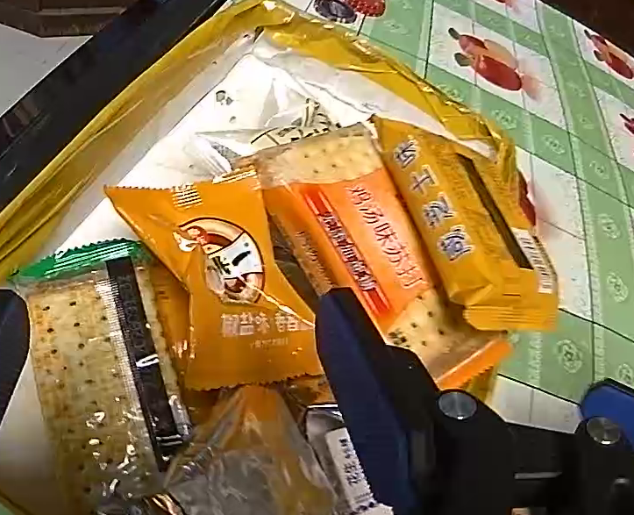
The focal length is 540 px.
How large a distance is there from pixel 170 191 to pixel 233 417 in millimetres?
92

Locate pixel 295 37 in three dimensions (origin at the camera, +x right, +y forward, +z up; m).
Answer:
(-0.009, 0.308, 0.131)

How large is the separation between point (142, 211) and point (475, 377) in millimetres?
144

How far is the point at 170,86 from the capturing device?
24.2 cm

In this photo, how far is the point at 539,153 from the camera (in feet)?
1.27

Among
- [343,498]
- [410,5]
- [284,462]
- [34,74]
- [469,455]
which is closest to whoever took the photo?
[469,455]

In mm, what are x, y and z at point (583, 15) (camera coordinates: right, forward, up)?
(730, 1180, 560)

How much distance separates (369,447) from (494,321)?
111 mm

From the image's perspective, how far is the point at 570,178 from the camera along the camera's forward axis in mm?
384

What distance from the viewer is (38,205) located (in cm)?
17.8

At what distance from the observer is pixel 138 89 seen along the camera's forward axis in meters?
0.22

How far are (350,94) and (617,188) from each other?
0.25 meters

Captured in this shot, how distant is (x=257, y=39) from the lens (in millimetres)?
312

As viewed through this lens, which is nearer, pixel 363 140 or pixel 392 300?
pixel 392 300

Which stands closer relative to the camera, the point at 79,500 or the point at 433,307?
the point at 79,500

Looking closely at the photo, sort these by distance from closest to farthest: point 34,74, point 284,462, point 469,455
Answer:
point 469,455 → point 284,462 → point 34,74

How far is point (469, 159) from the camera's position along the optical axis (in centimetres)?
23.2

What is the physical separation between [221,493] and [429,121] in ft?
0.85

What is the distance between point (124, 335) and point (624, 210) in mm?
389

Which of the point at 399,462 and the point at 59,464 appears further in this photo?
the point at 59,464

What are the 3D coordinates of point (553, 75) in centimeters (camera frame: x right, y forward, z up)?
(24.9, 48.9, 16.5)

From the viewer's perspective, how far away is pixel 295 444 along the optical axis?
156 mm

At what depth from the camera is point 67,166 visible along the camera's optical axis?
185 millimetres
